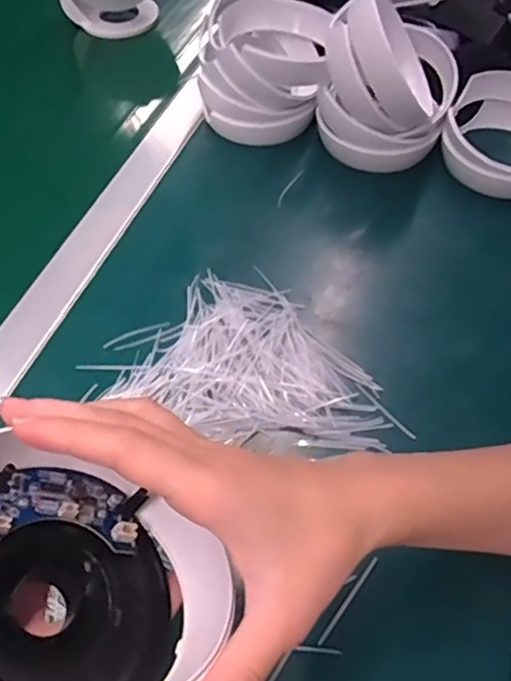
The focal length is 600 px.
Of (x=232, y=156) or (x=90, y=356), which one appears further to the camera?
(x=232, y=156)

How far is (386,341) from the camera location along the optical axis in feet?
1.47

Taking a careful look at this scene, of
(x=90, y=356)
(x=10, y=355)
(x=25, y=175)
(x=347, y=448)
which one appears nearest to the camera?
(x=347, y=448)

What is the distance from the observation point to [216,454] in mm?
230

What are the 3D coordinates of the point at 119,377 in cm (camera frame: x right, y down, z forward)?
(-9.4, 2.6, 42.4)

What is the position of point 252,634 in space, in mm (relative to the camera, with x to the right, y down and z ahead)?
(-1, 99, 205)

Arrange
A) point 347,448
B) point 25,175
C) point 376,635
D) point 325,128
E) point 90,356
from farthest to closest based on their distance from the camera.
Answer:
point 25,175
point 325,128
point 90,356
point 347,448
point 376,635

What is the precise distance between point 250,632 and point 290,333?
25.8 centimetres

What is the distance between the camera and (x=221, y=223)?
514 millimetres

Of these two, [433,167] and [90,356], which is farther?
[433,167]

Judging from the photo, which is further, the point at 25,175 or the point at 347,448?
the point at 25,175

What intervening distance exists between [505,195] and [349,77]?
6.84 inches

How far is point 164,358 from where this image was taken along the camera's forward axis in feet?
1.41

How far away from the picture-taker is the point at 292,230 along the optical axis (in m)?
0.50

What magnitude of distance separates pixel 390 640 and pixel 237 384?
0.596 feet

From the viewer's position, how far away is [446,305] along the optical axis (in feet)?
1.54

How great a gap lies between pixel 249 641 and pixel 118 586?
76mm

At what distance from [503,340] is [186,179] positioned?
0.31 m

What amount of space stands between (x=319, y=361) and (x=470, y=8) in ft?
1.39

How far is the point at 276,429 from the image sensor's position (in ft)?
1.30

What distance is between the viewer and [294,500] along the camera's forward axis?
0.741 ft

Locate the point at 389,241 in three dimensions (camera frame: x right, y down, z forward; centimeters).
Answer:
(11.5, -8.5, 51.1)

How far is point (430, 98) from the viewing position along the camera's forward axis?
0.56 meters
